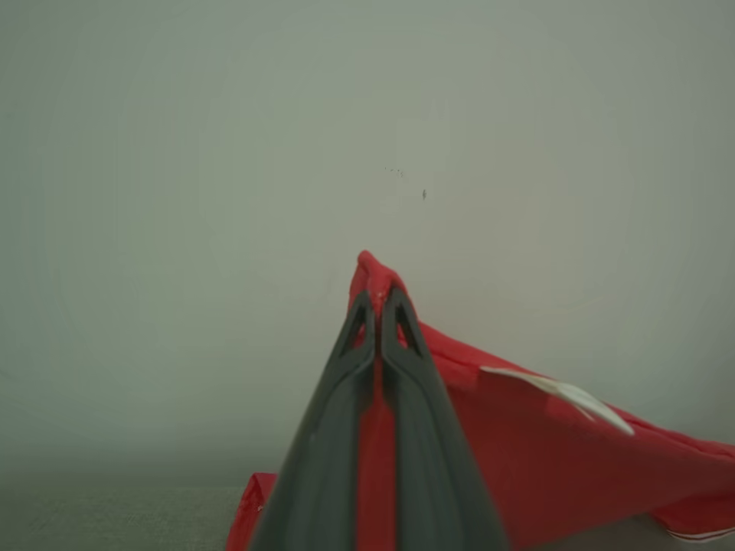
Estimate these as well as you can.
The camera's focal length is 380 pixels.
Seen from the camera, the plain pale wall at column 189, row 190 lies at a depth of thirty-one centimetres.
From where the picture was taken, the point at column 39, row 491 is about twenty-five centimetres away.
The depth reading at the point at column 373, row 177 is thirty-four centimetres.
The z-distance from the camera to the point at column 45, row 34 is twenty-six centimetres.
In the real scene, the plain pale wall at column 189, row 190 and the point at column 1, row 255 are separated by sixteen centimetres, point to point.
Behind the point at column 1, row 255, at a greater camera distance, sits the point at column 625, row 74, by seven centimetres.
